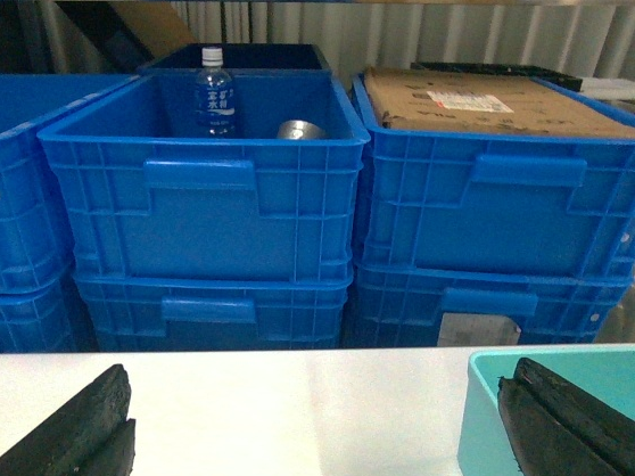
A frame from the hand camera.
To bring the tool in line with the blue box at (x=168, y=200), nudge it left.
Along where the gripper points, the separation between its tips and the blue box at (x=168, y=200) is 352mm.
